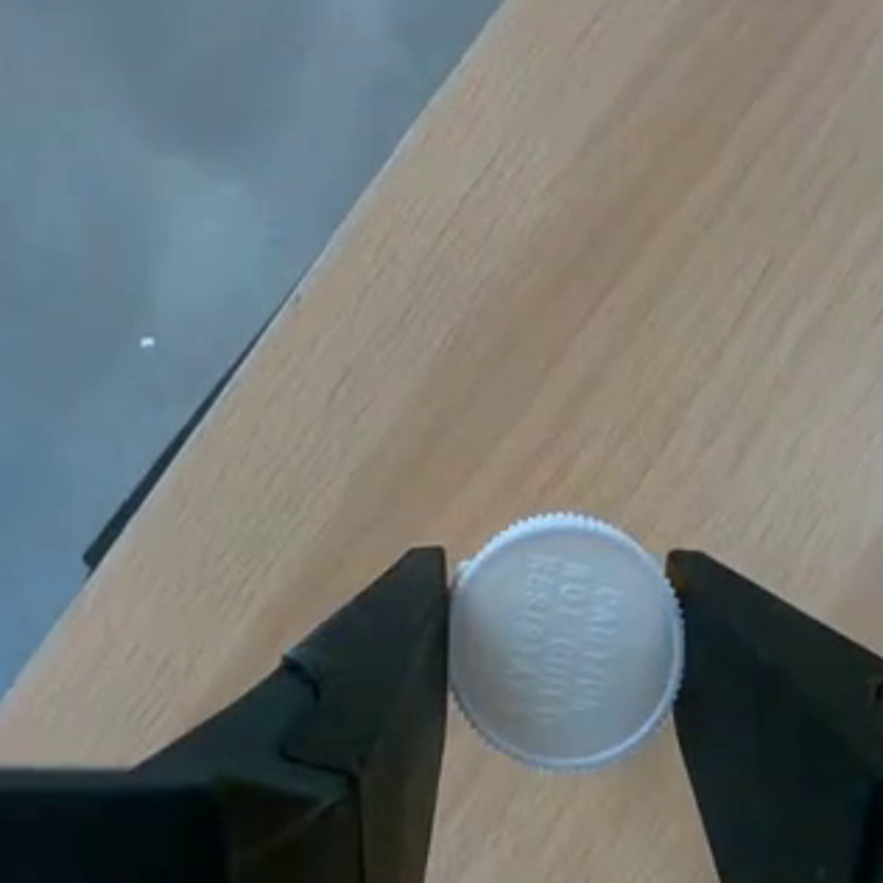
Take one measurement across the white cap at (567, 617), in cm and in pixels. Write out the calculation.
Real size ≈ 2.7 cm
Edges: (567, 515), (567, 769)
Size in the image = 769 - 515 = 254 px
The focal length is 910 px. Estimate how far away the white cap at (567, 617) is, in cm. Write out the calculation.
Distance = focal length · real size / size in the image = 910 · 2.7 / 254 = 9.7 cm
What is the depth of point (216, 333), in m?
1.084
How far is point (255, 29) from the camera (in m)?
1.141
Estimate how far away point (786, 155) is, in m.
0.174
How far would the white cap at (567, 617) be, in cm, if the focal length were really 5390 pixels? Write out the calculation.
Distance = focal length · real size / size in the image = 5390 · 2.7 / 254 = 57.3 cm
